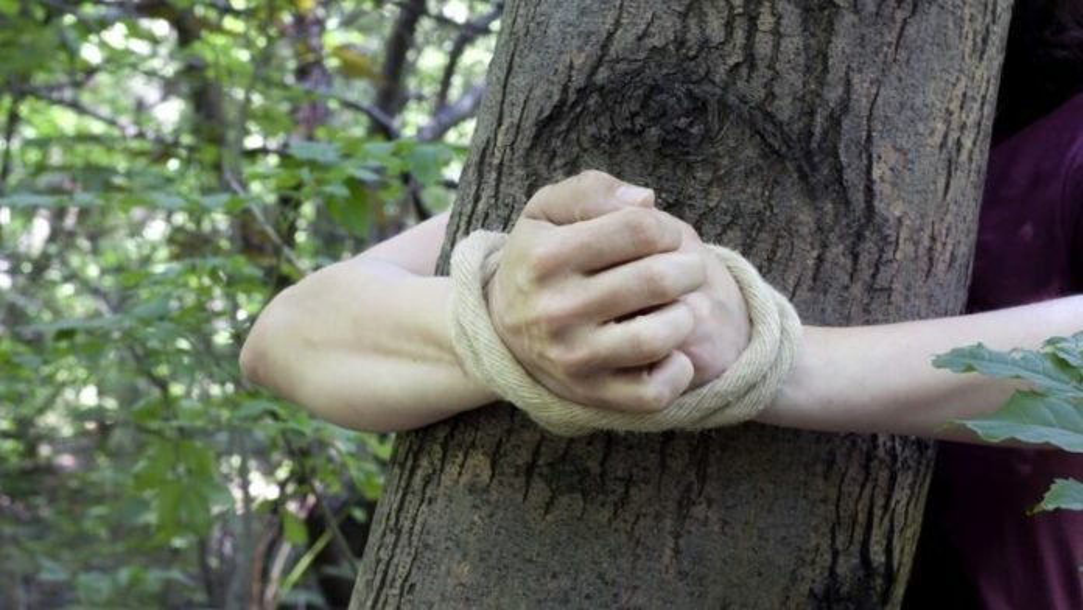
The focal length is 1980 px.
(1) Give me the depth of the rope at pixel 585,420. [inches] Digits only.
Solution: 37.8
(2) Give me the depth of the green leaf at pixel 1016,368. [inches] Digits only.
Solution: 34.3
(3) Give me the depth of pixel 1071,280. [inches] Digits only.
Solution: 43.8
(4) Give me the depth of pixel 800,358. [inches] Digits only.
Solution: 38.5
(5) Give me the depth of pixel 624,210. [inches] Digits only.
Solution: 36.4
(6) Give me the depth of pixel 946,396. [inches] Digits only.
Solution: 39.0
